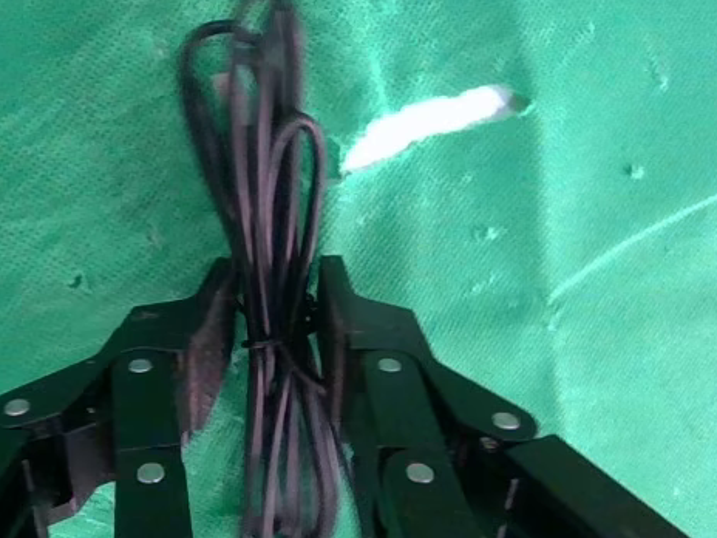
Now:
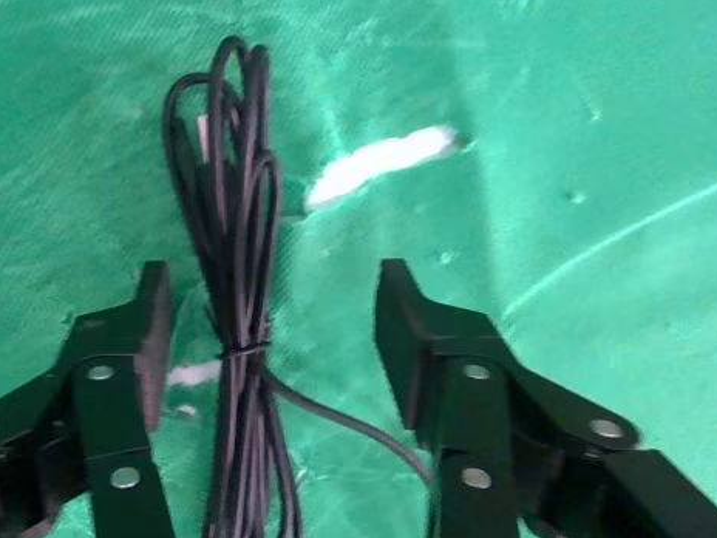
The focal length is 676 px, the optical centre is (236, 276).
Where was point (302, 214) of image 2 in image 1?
[338, 177]
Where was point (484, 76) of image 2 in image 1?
[548, 31]
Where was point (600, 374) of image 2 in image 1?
[645, 366]
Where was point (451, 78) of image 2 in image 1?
[512, 31]
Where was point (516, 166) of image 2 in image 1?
[575, 134]
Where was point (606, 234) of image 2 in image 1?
[664, 214]
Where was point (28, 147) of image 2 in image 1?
[36, 85]
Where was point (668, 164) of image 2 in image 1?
out of view
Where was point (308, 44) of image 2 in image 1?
out of view
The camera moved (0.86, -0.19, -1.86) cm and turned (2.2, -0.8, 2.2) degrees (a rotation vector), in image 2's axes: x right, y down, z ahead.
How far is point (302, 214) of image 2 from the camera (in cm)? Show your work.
Match in image 1: (338, 177)
Lens distortion: small
With the camera's turn undone = (338, 177) rotated by (-2.2, 0.8, -2.2) degrees = (344, 199)
Parallax in x = 344 - 302 = 42 px
Pixels from centre = 344 - 236 = 108 px
Depth = (focal length × move right - pixels from centre × move ahead) / parallax = (676 × 0.86 - 108 × (-1.86)) / 42 = (581.36 - (-200.88)) / 42 = 782.24 / 42 = 18.6 cm
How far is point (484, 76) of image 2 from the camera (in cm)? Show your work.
Match in image 1: (548, 31)
Lens distortion: small
With the camera's turn undone = (548, 31) rotated by (-2.2, 0.8, -2.2) degrees = (546, 47)
Parallax in x = 546 - 484 = 62 px
Pixels from centre = 546 - 236 = 310 px
Depth = (focal length × move right - pixels from centre × move ahead) / parallax = (676 × 0.86 - 310 × (-1.86)) / 62 = (581.36 - (-576.6)) / 62 = 1157.96 / 62 = 18.7 cm
